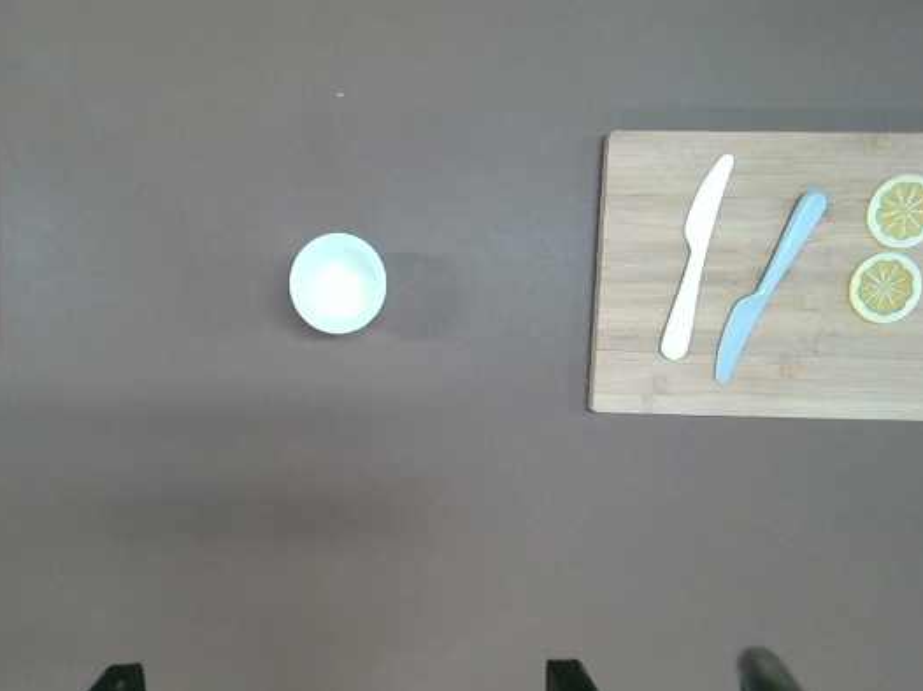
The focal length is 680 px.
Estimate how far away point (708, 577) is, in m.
0.635
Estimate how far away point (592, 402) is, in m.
0.605
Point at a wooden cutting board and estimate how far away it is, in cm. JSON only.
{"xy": [816, 360], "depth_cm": 58.8}
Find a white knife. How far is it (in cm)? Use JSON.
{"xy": [708, 200], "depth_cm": 56.8}
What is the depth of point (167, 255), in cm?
61.2
